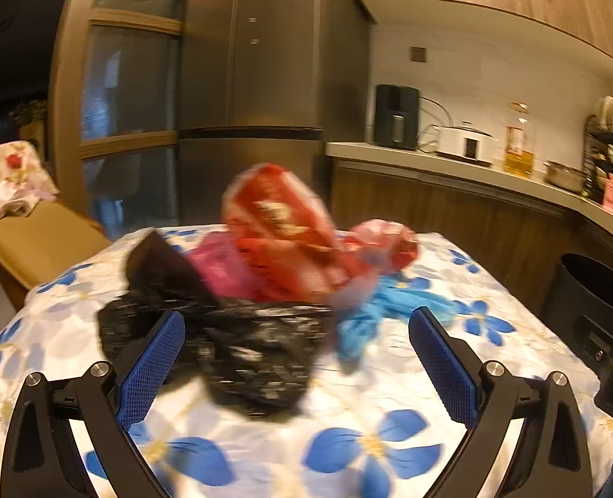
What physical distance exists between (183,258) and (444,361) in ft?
0.54

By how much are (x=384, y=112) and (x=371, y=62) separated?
43.1 centimetres

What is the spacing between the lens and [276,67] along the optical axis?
0.79m

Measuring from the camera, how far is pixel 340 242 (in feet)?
0.76

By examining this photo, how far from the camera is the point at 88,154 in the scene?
773 millimetres

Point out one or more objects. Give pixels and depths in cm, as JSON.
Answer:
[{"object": "flowered worktop", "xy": [368, 442], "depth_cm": 15.9}]

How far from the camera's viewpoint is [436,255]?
49.6 cm

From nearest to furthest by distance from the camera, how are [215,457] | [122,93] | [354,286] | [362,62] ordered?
[215,457]
[354,286]
[122,93]
[362,62]

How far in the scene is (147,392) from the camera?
7.0 centimetres

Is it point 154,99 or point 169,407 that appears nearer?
point 169,407

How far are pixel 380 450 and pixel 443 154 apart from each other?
3.790 ft

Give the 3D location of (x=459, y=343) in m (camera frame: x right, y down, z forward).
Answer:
(0.054, 0.033, 0.080)

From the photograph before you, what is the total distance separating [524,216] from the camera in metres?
0.72

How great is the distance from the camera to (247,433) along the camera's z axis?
154 mm

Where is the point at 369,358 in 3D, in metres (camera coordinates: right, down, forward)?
(0.060, 0.102, 0.235)

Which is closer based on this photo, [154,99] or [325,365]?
[325,365]

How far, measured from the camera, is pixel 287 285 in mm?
240

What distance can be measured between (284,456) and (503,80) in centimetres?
165.0
